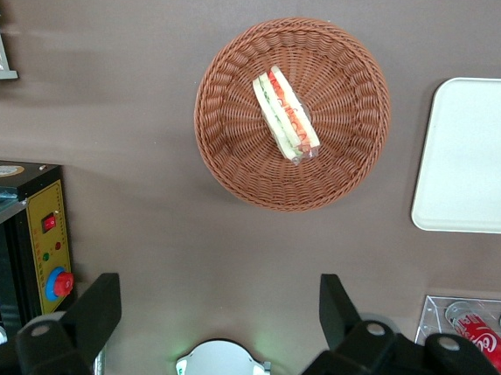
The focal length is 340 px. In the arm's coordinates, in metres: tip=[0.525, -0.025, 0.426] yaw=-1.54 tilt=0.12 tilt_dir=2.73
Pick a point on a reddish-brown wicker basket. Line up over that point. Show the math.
Reddish-brown wicker basket: at (336, 77)
Going straight down, the gripper lands at: (252, 133)
Gap right in the image: about 0.132 m
Gap up in the image: about 0.087 m
Image right, in the arm's axes = (cos(yaw), sin(yaw)) = (cos(-1.54), sin(-1.54)) = (0.031, -1.000)
Image up, in the arm's axes = (-sin(yaw), cos(yaw)) = (1.000, 0.031)
Move = gap right * image right + gap up * image up = 0.132 * (0.031, -1.000) + 0.087 * (1.000, 0.031) = (0.091, -0.129) m
New position = tip + move = (0.525, -0.025) + (0.091, -0.129) = (0.616, -0.154) m
Distance to move = sqrt(0.091^2 + (-0.129)^2) = 0.158 m
Lined up to begin with (within 0.02 m)? 0.158 >= 0.02, so no
